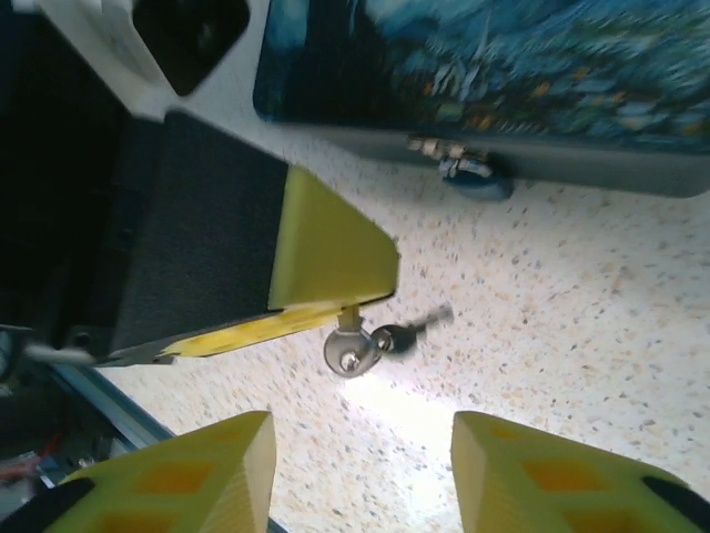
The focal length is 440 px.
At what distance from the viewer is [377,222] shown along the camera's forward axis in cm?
23.8

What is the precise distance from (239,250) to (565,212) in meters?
0.148

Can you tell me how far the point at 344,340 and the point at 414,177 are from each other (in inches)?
5.08

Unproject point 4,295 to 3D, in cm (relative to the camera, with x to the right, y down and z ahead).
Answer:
(-7.4, 0.5, 9.1)

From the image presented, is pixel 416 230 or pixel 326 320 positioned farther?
pixel 416 230

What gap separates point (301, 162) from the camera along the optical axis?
0.270 metres

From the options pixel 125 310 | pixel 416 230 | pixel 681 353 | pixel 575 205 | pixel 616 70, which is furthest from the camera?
pixel 416 230

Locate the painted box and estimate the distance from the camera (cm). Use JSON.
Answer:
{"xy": [533, 56], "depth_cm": 12.4}

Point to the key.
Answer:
(366, 347)

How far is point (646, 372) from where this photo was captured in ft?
0.552

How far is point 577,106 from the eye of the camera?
117mm

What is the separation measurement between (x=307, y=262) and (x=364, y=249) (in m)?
0.018

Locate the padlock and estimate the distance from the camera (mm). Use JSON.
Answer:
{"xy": [475, 178], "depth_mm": 179}

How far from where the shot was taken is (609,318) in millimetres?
176

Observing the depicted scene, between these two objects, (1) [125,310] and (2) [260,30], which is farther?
(2) [260,30]

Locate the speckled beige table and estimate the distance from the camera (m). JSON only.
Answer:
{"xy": [577, 300], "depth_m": 0.183}

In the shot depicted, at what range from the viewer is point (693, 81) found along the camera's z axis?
10.3cm

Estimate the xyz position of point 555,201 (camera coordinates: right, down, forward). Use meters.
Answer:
(0.087, -0.030, 0.189)

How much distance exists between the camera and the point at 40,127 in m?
0.089

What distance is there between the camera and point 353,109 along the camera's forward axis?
158mm

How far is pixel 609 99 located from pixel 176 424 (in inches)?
13.34
